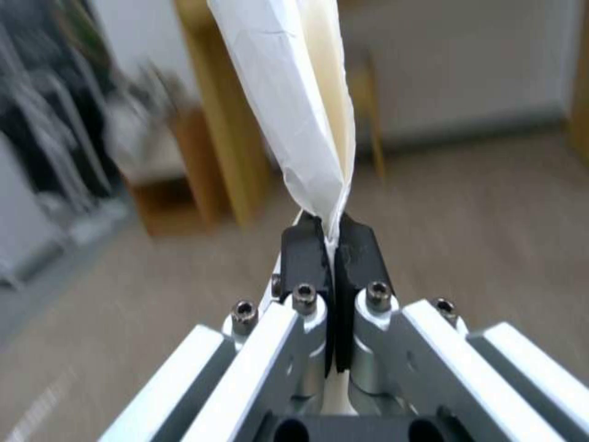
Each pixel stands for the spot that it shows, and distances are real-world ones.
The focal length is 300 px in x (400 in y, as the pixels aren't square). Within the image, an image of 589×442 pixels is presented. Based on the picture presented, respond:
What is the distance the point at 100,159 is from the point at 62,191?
41.9cm

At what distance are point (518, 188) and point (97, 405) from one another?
4.933 feet

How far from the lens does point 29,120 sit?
74.60 inches

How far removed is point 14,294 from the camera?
1.64 metres

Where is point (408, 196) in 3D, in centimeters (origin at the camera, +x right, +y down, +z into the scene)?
(45.8, -7.6, 120.9)

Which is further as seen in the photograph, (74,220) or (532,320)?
(74,220)

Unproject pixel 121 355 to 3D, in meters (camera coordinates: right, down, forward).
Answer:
(-0.609, 0.351, 1.044)

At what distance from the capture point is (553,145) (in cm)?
117.2

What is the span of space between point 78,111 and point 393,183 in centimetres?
236.3

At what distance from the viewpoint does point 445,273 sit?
888 millimetres

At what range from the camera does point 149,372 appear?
0.95m

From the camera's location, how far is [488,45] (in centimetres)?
125.0

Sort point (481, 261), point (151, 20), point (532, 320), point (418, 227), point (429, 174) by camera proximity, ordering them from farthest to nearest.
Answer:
point (151, 20) → point (429, 174) → point (418, 227) → point (481, 261) → point (532, 320)

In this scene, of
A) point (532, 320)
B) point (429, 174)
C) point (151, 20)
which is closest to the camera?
point (532, 320)

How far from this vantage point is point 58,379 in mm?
1053

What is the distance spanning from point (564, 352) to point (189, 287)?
1157mm

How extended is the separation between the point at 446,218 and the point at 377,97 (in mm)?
620

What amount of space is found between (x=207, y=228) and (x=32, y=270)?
123.7cm

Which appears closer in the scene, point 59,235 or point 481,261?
point 481,261

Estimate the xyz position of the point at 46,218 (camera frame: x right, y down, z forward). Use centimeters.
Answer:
(-153.4, -1.4, 183.7)

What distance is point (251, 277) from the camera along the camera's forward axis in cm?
114.0

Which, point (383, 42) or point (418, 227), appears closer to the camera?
point (418, 227)

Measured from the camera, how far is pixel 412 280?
0.90 metres
